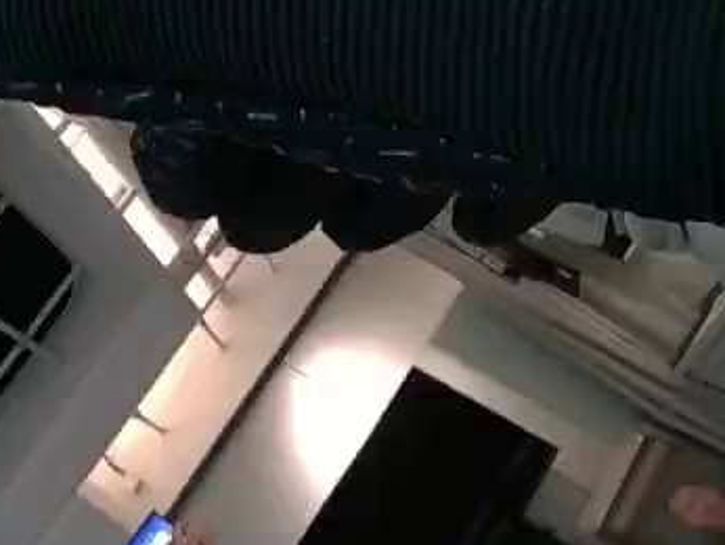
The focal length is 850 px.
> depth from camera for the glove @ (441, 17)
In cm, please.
6.4cm
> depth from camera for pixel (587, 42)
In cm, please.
6.1cm
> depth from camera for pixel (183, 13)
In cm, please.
7.0cm
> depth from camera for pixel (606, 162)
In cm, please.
6.4cm
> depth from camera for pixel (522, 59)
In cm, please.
6.2cm
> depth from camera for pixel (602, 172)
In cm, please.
6.4cm
